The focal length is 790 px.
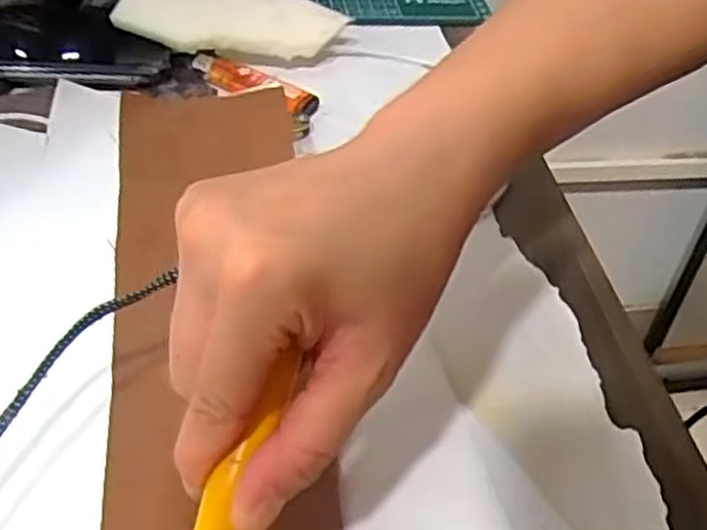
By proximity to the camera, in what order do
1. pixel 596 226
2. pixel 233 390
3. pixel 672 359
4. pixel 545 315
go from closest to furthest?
pixel 233 390, pixel 545 315, pixel 596 226, pixel 672 359

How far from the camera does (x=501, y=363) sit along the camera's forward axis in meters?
0.357

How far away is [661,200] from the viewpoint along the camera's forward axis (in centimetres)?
108.2

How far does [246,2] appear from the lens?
50.3 centimetres

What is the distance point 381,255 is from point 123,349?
0.151 metres

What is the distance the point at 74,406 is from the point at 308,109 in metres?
0.244

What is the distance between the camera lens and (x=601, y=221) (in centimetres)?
109.0

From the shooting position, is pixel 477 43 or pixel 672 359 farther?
pixel 672 359

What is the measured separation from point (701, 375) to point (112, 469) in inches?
45.57

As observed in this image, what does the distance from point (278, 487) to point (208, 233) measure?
7.7 cm

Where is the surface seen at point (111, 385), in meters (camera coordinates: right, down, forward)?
(-0.097, 0.049, 0.318)

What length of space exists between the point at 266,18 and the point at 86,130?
162 millimetres

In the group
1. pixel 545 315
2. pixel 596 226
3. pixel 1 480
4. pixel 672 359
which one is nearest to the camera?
pixel 1 480

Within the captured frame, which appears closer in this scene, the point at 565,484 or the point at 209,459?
the point at 209,459

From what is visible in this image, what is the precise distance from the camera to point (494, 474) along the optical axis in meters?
0.310

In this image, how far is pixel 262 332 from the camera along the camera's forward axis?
0.711 feet

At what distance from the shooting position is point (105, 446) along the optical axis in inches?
12.00

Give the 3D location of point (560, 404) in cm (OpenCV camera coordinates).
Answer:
(8.9, 6.0, 34.2)

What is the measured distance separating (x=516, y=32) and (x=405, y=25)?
291 mm

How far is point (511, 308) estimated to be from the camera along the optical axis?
387 millimetres

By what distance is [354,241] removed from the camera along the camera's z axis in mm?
225

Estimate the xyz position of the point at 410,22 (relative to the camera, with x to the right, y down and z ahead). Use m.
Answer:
(0.043, -0.180, 0.578)

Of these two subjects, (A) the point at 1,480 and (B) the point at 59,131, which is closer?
(A) the point at 1,480
